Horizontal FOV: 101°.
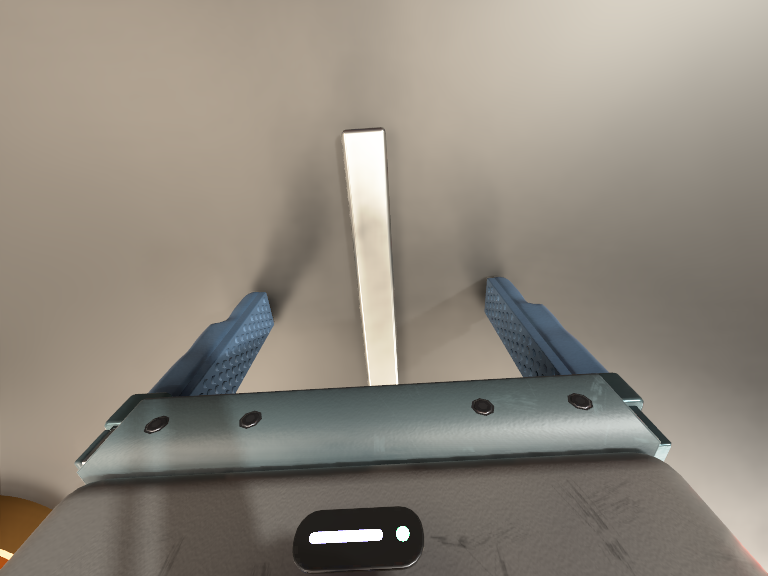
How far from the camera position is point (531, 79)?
0.408 feet

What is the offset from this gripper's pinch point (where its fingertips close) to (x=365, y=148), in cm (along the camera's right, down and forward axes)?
(-0.4, -6.3, -3.7)

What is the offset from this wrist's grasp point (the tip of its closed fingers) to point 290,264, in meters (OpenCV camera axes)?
(-0.043, -0.019, -0.007)

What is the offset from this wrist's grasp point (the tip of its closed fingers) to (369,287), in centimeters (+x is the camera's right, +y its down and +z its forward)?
(-0.4, -0.7, -1.0)

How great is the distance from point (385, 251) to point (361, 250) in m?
0.011

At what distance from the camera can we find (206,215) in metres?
0.146

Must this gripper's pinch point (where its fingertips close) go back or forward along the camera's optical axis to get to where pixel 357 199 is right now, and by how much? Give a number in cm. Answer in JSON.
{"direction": "back", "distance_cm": 2.8}

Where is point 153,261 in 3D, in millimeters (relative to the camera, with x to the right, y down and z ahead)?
(-113, -13, 155)

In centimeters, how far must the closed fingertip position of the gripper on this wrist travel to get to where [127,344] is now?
14.1

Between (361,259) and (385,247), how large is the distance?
13 millimetres

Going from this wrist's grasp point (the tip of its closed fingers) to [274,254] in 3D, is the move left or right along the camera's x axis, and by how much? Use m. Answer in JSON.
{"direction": "left", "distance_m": 0.050}

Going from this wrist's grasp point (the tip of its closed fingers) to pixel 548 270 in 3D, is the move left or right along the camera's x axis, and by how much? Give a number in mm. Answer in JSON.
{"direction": "right", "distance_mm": 86}

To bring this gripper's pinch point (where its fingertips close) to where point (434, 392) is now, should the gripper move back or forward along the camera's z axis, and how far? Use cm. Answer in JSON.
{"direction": "back", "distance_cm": 9.1}

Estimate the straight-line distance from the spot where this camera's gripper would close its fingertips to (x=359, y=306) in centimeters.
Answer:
1.0

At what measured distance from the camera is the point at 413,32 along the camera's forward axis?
0.118 metres

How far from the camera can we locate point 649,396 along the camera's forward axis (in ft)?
0.641

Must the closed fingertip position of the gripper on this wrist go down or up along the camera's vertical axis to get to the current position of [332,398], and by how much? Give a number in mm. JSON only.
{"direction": "down", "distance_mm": 18}

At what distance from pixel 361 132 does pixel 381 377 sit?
0.404 ft

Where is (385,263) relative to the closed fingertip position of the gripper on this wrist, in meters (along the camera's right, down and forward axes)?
(0.004, -0.019, -0.016)

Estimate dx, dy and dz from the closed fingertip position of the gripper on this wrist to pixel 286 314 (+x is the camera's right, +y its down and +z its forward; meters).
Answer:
(-0.048, 0.007, 0.005)
